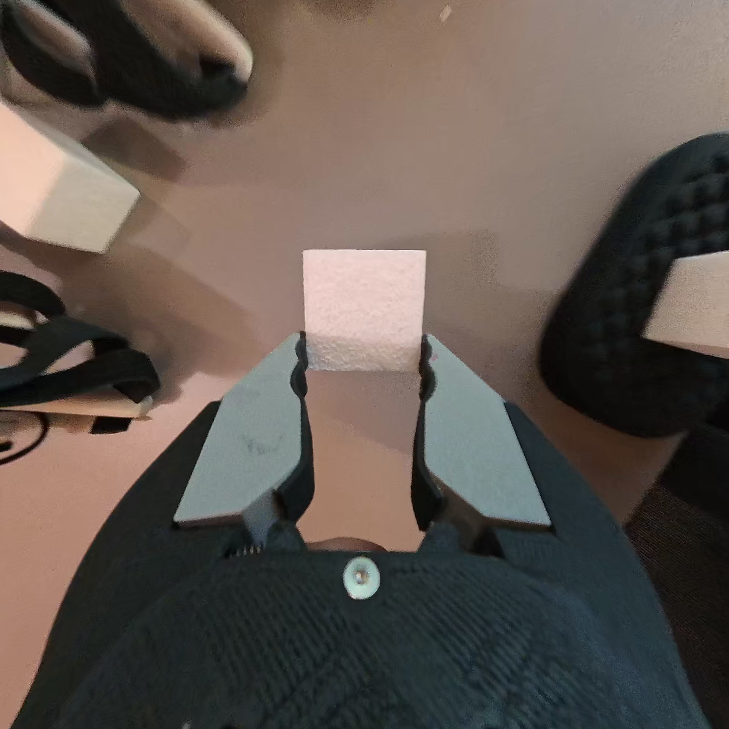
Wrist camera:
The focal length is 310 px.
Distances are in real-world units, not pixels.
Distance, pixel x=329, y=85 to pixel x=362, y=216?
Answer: Just about 78 mm.
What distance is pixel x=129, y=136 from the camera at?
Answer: Somewhere near 194 mm.
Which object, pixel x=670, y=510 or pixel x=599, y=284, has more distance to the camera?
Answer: Pixel x=670, y=510, by depth.
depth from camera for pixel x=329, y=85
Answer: Pixel x=329, y=85 sits about 188 mm away.
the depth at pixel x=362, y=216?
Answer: Somewhere near 202 mm.
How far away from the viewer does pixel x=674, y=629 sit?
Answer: 205 mm.
